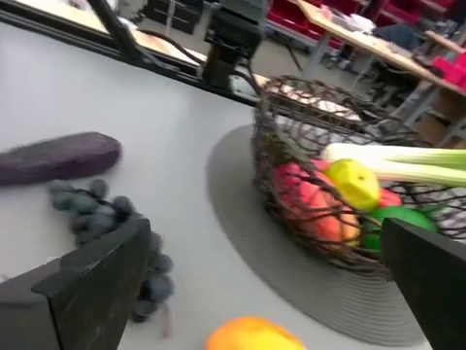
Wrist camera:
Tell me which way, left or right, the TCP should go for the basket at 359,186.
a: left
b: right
b
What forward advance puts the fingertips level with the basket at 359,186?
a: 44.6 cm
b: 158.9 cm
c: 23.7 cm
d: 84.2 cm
c
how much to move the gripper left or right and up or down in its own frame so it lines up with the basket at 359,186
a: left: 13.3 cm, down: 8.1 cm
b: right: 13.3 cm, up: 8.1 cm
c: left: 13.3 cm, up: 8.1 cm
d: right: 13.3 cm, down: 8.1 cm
d
